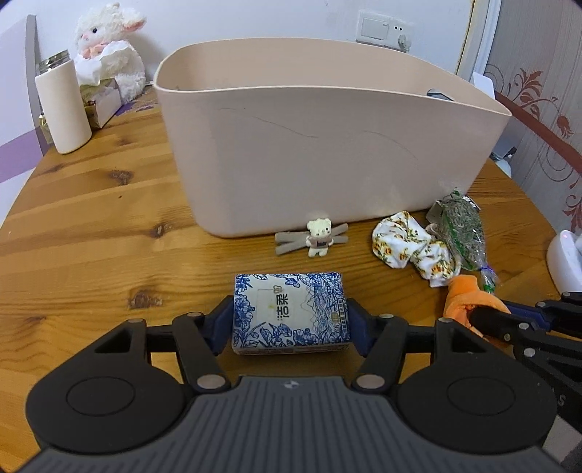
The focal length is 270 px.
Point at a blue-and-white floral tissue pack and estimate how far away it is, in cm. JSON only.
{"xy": [291, 313], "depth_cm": 13.5}
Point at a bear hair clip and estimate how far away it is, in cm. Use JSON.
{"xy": [317, 238], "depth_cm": 18.8}
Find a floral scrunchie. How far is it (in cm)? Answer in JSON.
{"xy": [411, 247], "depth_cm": 18.0}
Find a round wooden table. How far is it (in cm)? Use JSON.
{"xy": [91, 218], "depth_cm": 20.6}
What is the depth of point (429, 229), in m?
0.200
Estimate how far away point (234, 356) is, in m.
0.144
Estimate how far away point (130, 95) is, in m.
0.397
